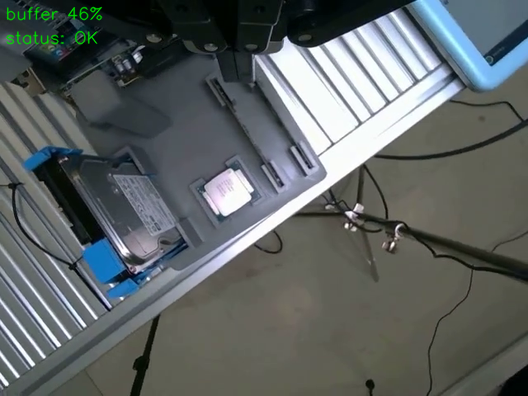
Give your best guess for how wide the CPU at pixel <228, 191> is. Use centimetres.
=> 5.0 cm
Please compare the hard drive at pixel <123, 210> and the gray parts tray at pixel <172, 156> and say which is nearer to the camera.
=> the hard drive
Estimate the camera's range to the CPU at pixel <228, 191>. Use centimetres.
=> 35.3 cm
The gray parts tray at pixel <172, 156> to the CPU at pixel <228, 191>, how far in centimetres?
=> 7.7 cm
